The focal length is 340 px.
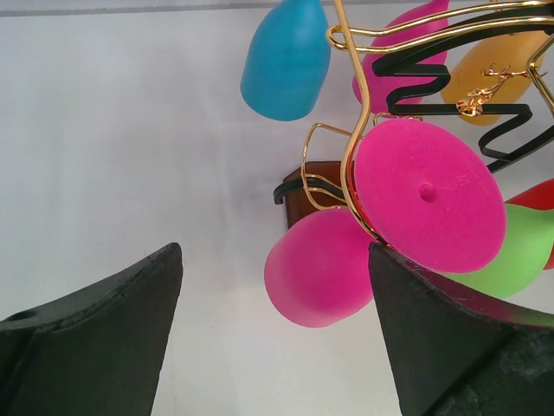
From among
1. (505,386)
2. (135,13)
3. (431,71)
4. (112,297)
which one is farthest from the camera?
(135,13)

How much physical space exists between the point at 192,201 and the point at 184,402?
0.741 ft

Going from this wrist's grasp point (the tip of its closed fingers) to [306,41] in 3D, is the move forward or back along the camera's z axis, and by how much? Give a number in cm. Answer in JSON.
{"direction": "forward", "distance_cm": 13.3}

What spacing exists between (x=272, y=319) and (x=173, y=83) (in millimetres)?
371

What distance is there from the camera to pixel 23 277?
369 mm

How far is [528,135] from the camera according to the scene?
54.6 centimetres

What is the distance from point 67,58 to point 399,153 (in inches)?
21.80

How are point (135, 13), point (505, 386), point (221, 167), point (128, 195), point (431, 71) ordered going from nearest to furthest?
point (505, 386) → point (431, 71) → point (128, 195) → point (221, 167) → point (135, 13)

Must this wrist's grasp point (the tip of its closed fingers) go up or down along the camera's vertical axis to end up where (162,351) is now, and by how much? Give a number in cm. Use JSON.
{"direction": "down", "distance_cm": 3.4}

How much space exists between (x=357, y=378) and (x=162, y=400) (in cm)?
20.7

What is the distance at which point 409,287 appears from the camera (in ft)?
0.337

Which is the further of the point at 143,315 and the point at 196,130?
the point at 196,130

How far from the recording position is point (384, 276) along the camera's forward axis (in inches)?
4.99

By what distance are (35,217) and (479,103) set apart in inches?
18.99

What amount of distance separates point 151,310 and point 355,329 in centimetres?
32.5

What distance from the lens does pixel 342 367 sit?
371mm

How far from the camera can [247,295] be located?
391mm

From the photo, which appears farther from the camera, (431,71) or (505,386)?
(431,71)

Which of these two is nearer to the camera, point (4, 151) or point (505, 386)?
point (505, 386)

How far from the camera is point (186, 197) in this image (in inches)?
17.02

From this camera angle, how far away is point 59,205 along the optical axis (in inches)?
16.04

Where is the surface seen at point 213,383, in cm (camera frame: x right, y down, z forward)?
(-6.9, 18.2, 34.9)

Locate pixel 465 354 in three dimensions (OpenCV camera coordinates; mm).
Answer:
(40, 32, 73)

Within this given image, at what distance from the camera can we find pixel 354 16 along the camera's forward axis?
625 millimetres

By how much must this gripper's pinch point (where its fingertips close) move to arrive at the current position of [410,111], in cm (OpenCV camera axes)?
(10.7, -9.6, 11.8)

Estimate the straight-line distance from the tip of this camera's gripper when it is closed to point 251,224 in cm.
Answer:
28.0

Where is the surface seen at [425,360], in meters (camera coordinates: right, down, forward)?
(0.041, 0.042, 0.093)
